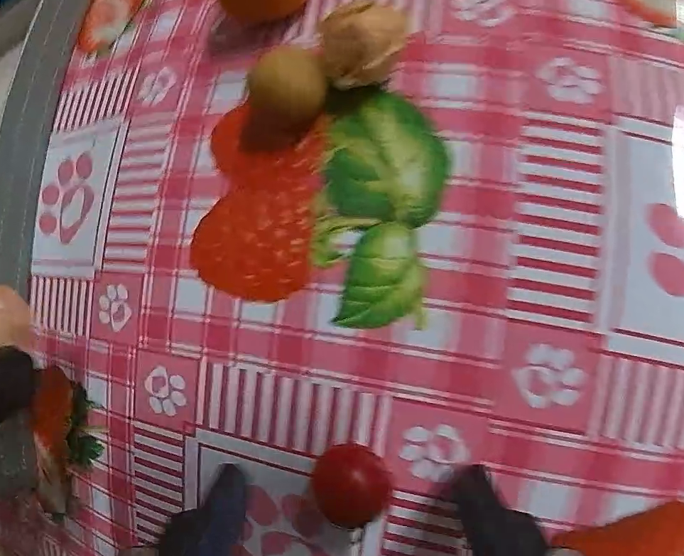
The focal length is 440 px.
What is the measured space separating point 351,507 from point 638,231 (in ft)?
0.384

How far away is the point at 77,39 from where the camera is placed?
0.195 meters

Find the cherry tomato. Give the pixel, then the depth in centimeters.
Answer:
(351, 485), 11.0 centimeters

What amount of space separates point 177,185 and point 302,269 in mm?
63

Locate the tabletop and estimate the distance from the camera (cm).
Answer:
(561, 301), 11.4 cm

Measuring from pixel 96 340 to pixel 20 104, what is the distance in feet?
0.427

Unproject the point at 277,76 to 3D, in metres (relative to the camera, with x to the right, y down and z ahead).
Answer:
(-0.020, -0.062, 0.124)

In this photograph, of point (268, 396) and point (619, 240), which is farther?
point (268, 396)

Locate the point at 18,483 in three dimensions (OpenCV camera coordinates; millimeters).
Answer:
(-169, 96, 162)

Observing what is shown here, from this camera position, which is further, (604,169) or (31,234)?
(31,234)

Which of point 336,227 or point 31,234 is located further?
point 31,234

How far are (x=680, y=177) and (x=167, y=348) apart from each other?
0.186 metres

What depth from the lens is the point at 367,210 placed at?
134 millimetres

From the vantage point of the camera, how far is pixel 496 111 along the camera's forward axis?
0.411 feet

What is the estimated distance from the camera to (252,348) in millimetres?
141

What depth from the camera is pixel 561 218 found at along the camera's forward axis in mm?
116

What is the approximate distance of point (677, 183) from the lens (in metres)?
0.106

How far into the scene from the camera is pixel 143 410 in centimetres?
15.3

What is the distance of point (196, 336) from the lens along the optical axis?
148 millimetres
